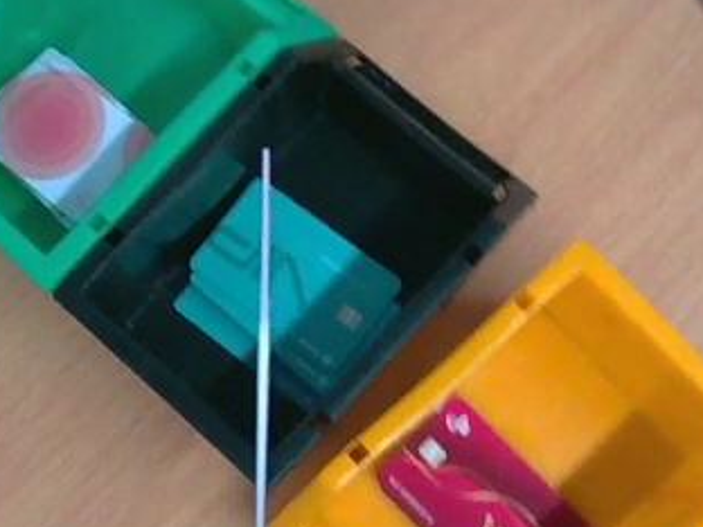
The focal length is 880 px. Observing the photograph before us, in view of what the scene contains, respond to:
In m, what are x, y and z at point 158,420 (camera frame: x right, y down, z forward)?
(-0.093, 0.075, 0.414)

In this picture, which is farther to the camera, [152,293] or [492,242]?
[152,293]

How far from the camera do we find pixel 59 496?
0.40m

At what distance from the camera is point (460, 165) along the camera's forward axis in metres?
0.40

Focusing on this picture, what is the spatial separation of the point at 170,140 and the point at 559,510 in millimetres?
238

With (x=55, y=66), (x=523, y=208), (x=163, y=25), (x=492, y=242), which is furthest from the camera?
(x=163, y=25)

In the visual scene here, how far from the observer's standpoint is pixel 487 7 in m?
0.47

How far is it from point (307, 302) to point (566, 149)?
0.496ft

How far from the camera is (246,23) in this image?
0.43 metres

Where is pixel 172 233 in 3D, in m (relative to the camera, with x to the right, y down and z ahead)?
(-0.081, -0.014, 0.394)

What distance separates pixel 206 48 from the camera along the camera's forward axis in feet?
1.49

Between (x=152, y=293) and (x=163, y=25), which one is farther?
(x=163, y=25)

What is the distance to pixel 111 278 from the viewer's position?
366mm

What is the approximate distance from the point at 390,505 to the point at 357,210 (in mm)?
142

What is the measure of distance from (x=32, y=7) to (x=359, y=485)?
0.881ft

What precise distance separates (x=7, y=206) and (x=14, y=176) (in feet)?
0.13

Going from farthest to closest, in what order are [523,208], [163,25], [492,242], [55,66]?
1. [163,25]
2. [55,66]
3. [523,208]
4. [492,242]

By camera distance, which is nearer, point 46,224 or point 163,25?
point 46,224

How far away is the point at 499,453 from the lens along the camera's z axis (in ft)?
1.33

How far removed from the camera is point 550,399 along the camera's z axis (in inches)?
16.57

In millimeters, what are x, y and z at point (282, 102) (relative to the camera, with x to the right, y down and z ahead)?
(-31, -70, 392)

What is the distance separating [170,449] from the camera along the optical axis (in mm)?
411

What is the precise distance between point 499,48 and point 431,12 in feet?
0.13
